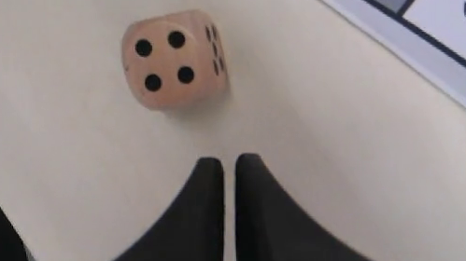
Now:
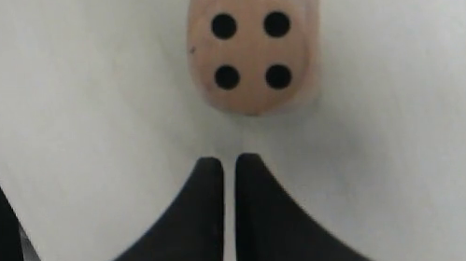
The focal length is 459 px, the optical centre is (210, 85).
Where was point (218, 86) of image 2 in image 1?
[148, 90]
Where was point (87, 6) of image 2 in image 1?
[55, 58]
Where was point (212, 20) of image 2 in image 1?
[135, 45]
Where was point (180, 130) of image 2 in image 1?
[136, 138]
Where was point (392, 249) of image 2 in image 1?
[309, 201]
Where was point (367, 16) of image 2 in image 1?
[247, 28]
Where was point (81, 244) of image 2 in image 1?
[75, 251]
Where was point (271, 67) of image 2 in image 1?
[179, 69]
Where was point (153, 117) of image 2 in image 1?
[114, 132]
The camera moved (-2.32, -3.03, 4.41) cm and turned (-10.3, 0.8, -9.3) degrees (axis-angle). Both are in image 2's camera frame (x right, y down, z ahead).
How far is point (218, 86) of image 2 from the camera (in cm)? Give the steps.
Match in image 1: (148, 90)
Lens distortion: small
With the camera's turn undone = (148, 90) rotated by (10.3, -0.8, 9.3) degrees = (147, -4)
Shift in y = -4 − 86 = -90 px
Pixels from centre = -4 − 85 = -89 px
Depth = (focal length × move down − pixels from centre × move ahead) / shift = (459 × (-3.03) − (-89) × 4.41) / (-90) = (-1390.77 − (-392.49)) / (-90) = -998.28 / (-90) = 11.1 cm
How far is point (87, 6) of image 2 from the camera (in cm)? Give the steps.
Match in image 1: (55, 58)
Lens distortion: small
With the camera's turn undone = (55, 58) rotated by (10.3, -0.8, 9.3) degrees = (56, -53)
Shift in y = -53 − 6 = -59 px
Pixels from centre = -53 − 85 = -138 px
Depth = (focal length × move down − pixels from centre × move ahead) / shift = (459 × (-3.03) − (-138) × 4.41) / (-59) = (-1390.77 − (-608.58)) / (-59) = -782.19 / (-59) = 13.3 cm
